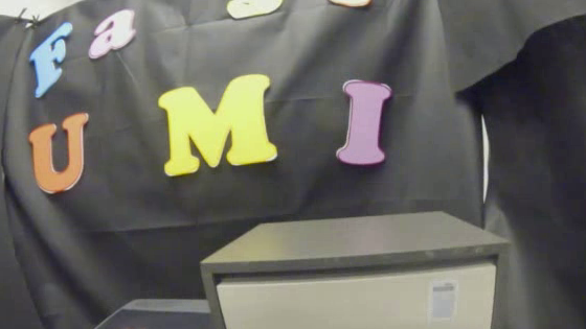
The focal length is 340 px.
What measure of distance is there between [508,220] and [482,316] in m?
0.560

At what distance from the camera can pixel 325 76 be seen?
3.354 ft

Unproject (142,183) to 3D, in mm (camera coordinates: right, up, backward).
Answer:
(-498, -47, -1035)

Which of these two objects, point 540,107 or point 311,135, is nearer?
point 540,107

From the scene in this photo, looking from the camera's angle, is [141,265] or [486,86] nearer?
[486,86]

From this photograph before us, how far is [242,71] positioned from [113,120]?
48.6cm

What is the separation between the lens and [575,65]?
1.526ft

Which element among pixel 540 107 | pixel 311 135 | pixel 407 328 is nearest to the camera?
pixel 407 328

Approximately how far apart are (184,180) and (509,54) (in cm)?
97.9

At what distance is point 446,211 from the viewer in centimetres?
91.0

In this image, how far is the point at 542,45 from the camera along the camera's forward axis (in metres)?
0.548

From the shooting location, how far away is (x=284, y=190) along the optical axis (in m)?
1.009

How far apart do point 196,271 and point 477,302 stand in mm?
907

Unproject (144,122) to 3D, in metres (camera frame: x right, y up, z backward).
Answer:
(-0.498, 0.180, -1.046)

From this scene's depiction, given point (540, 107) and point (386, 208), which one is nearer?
point (540, 107)

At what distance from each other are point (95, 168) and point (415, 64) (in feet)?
3.746

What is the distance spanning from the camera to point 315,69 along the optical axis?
1.024 meters

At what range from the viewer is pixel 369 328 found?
33.8 cm

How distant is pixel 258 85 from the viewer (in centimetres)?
102.8

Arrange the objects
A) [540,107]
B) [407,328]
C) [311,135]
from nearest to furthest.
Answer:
[407,328], [540,107], [311,135]

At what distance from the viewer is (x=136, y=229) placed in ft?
3.387

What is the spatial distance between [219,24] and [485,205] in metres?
1.102

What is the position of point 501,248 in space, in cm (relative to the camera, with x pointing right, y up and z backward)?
(24.6, -10.6, -33.2)
